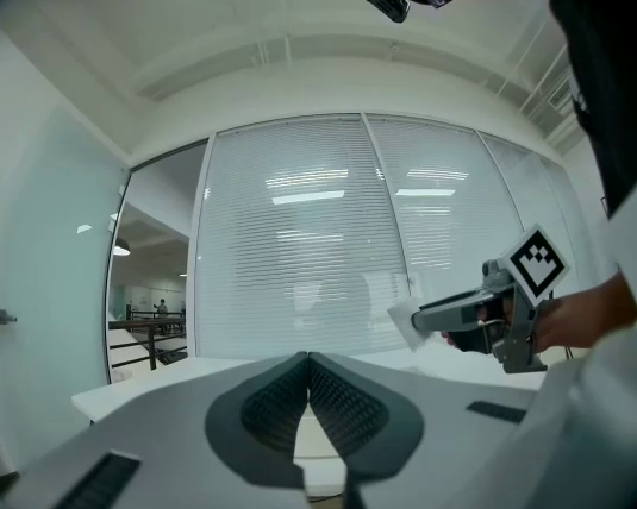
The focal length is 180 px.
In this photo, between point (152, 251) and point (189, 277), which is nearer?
point (189, 277)

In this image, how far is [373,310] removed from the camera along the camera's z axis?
31.43 inches

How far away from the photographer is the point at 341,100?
45.62 inches

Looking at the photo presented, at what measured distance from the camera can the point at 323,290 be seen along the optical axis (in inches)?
32.36

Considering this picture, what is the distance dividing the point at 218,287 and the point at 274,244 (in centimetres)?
36.0

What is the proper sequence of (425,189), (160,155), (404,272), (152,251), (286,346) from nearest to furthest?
(286,346), (404,272), (425,189), (160,155), (152,251)

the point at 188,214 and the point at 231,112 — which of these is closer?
the point at 231,112

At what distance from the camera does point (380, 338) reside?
76.7 centimetres

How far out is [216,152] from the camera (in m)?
1.051

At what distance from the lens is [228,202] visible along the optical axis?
37.06 inches

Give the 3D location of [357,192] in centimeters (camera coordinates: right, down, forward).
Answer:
(21.6, -34.3, 95.4)

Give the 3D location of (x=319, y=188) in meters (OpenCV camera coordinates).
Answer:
(0.009, -0.365, 0.962)

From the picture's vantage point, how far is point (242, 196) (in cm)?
95.1

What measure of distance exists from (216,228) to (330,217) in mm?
625

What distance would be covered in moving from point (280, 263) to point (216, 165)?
816 millimetres

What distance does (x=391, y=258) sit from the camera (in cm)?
86.2

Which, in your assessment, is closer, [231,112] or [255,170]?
[255,170]

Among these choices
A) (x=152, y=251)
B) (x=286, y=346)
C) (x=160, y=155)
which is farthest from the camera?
(x=152, y=251)

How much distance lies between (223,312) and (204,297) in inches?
5.22

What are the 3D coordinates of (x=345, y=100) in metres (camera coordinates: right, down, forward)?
(0.228, -1.198, 1.160)

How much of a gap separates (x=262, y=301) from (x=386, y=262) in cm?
62.7

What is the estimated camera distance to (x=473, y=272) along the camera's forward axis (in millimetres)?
841

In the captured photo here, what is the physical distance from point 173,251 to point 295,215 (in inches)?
92.10
